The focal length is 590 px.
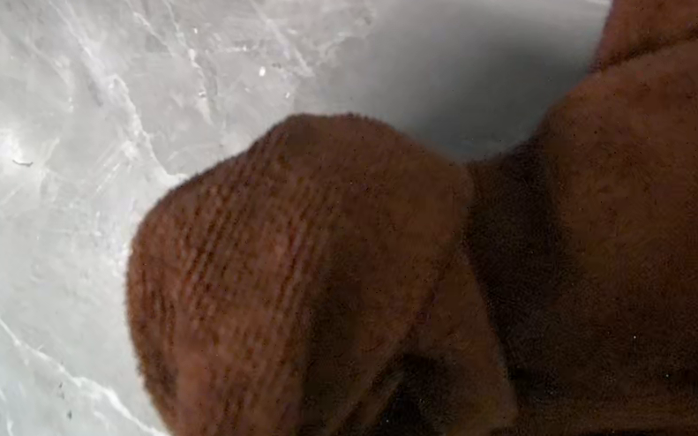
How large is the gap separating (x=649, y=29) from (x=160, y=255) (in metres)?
0.089

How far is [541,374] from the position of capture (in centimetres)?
11.5

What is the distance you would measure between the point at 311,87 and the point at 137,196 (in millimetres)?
58

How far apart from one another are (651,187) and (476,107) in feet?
0.122

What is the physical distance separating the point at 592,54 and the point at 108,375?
0.472 feet

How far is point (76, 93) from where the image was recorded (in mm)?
161

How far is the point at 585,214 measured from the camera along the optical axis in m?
0.108

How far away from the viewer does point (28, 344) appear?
0.177m

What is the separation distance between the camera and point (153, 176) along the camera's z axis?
0.512ft

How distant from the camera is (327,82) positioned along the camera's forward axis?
0.140 metres

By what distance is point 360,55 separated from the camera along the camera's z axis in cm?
13.7

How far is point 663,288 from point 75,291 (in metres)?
0.143

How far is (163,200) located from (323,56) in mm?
71

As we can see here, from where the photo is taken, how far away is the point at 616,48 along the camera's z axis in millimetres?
114

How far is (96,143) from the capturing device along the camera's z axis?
0.527ft

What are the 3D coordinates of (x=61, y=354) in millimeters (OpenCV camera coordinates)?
(-87, 39, 173)

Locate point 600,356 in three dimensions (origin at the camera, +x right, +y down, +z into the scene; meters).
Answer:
(0.039, 0.020, 0.112)

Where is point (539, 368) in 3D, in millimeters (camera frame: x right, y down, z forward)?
(30, 23, 114)
